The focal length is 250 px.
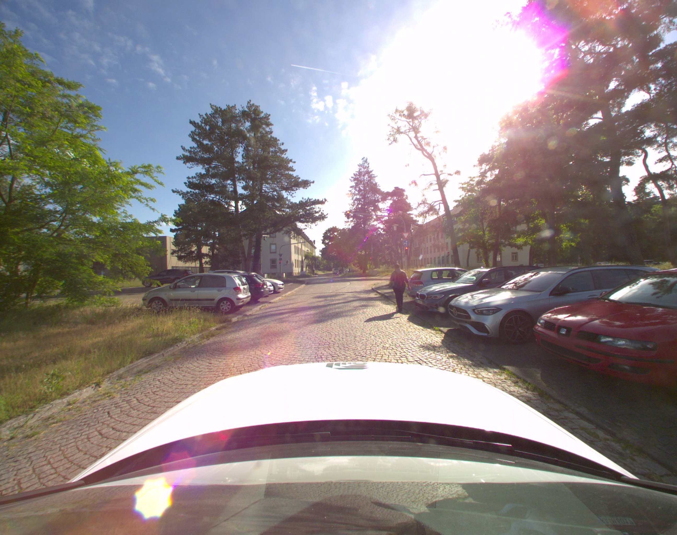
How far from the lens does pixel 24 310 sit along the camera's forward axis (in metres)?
7.39

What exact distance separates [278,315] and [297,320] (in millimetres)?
1249

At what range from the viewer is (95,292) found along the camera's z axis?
30.1ft

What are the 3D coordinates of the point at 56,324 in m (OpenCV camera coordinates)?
(-7.99, 1.61, 7.06)

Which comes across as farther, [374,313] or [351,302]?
[351,302]

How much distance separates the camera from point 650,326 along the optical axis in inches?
115

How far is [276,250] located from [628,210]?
5482cm

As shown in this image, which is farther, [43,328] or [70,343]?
[43,328]

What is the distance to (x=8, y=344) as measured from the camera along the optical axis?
17.8ft

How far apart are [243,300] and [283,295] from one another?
21.3 ft

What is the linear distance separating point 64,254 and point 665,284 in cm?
1410

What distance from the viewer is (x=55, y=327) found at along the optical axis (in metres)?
6.84

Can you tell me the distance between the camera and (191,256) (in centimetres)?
4860

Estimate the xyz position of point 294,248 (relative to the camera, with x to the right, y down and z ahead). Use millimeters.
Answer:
(-12039, -4312, 62656)

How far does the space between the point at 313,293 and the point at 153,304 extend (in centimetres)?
950

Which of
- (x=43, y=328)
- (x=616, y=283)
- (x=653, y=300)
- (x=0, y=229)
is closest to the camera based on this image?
(x=653, y=300)

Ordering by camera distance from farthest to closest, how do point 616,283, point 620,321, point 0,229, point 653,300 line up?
1. point 0,229
2. point 616,283
3. point 653,300
4. point 620,321

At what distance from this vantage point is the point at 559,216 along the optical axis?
1038 cm

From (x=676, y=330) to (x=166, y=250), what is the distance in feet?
39.0

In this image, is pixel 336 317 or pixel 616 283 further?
pixel 336 317

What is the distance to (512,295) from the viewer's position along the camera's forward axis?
5.24 meters

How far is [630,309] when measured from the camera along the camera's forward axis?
11.0 ft

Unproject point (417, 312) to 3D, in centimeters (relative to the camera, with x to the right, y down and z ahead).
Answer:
(253, 156, 861)
